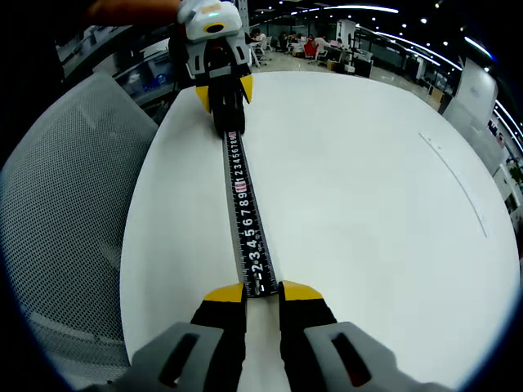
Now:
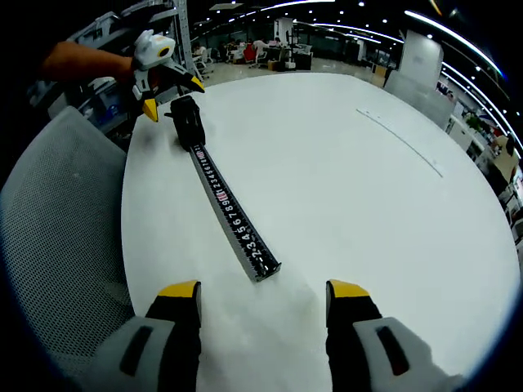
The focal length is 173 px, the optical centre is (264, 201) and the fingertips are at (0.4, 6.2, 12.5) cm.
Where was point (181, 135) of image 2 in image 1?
[215, 115]
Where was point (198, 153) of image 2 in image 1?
[230, 136]
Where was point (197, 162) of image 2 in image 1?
[226, 144]
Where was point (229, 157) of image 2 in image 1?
[265, 147]
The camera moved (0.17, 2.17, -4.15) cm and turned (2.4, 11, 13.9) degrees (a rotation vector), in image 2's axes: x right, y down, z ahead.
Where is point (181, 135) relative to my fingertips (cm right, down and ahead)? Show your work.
Match in image 1: (215, 115)
Lens distortion: too large to triangulate
Depth ~ 25.7 cm
Right of the camera ~ -14.3 cm
Down from the camera ~ -11.5 cm
From the fingertips = (right, down, depth) - fingertips = (-14.3, -11.5, 25.7) - (0.4, 6.2, 12.5) = (-14.7, -17.7, 13.2) cm
Between the fingers? no
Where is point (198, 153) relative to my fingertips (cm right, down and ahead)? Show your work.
Match in image 1: (230, 136)
Lens distortion: too large to triangulate
Depth ~ 24.8 cm
Right of the camera ~ -10.3 cm
Down from the camera ~ -7.4 cm
From the fingertips = (right, down, depth) - fingertips = (-10.3, -7.4, 24.8) - (0.4, 6.2, 12.5) = (-10.7, -13.6, 12.3) cm
Between the fingers? no
